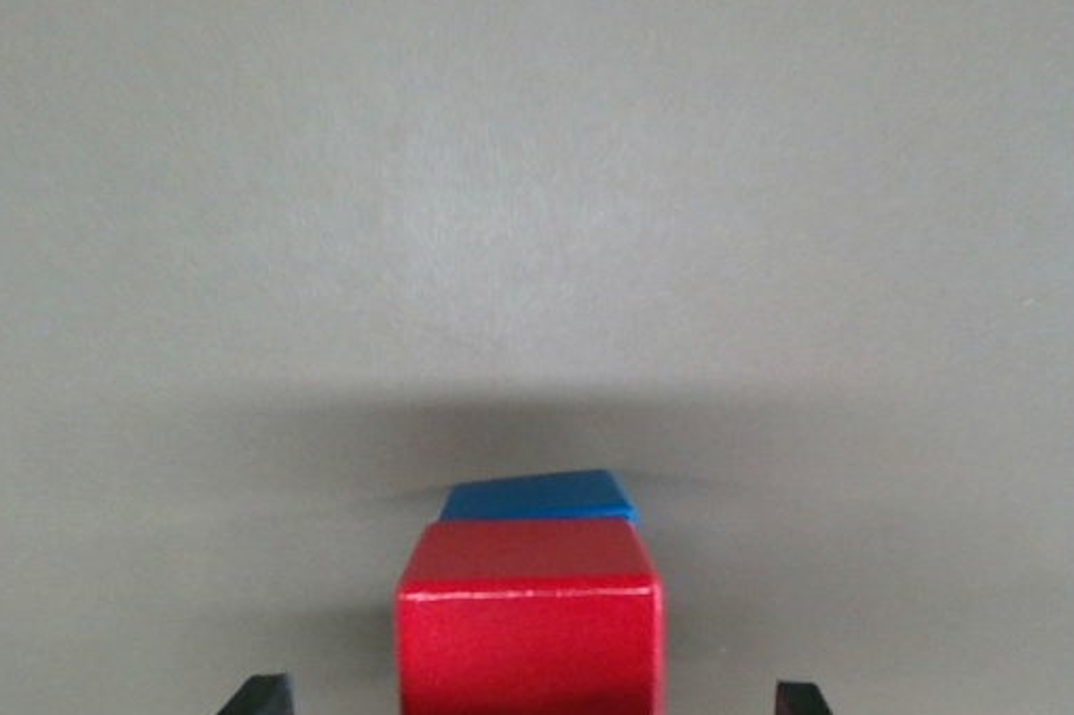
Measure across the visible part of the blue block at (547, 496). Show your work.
Physical span ~ 5.1 cm
Endpoints: (449, 495), (627, 497)
Span in the image = sqrt((627 - 449)**2 + (497 - 495)**2) = 178 px
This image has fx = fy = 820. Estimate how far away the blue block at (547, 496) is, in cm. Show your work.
Distance = focal length * physical span / span in the image = 820 * 5.1 / 178 = 23.5 cm
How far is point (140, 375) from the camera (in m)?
0.233
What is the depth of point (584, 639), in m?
0.151
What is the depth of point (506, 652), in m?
0.150
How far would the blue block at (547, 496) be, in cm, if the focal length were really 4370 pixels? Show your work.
Distance = focal length * physical span / span in the image = 4370 * 5.1 / 178 = 125.2 cm
